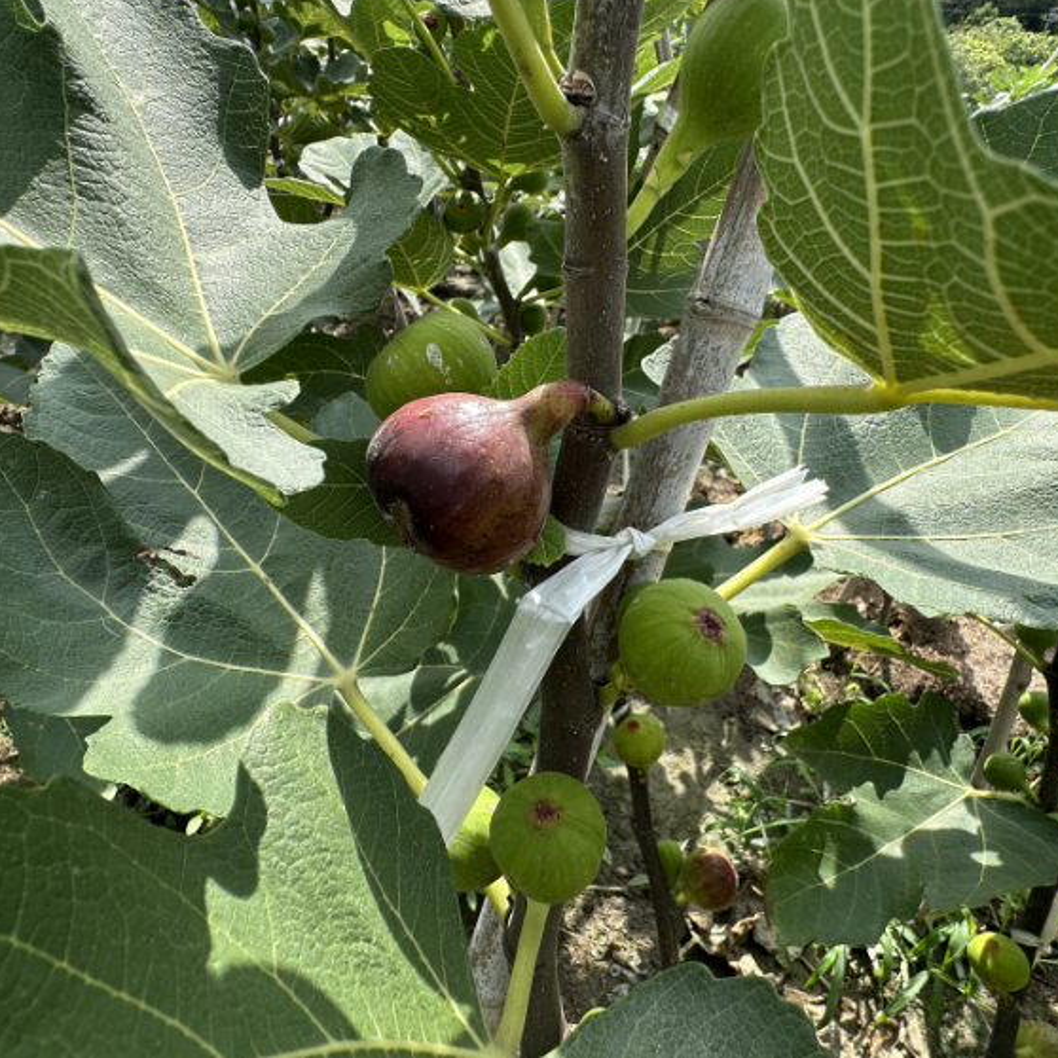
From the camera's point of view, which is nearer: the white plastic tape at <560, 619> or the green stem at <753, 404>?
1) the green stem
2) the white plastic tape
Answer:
1) the green stem
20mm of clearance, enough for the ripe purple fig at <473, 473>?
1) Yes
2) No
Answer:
2) No
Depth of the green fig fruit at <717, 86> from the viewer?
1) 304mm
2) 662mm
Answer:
1) 304mm
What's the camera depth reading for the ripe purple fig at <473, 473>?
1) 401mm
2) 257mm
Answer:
2) 257mm
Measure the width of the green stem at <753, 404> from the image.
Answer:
6mm
